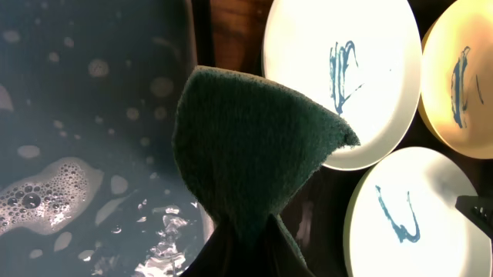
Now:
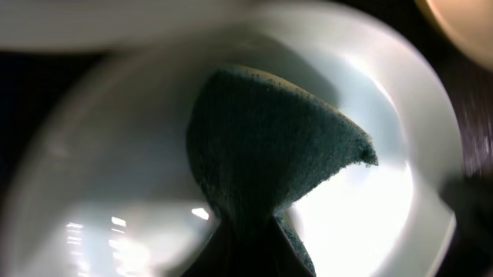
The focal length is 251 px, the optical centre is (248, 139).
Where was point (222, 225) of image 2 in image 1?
on the gripper
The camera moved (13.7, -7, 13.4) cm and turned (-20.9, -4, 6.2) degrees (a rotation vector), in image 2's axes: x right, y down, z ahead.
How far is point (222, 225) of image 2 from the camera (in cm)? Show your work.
Match in image 1: it moves with the camera, so can't triangulate
Depth by eye ≈ 8.1 cm
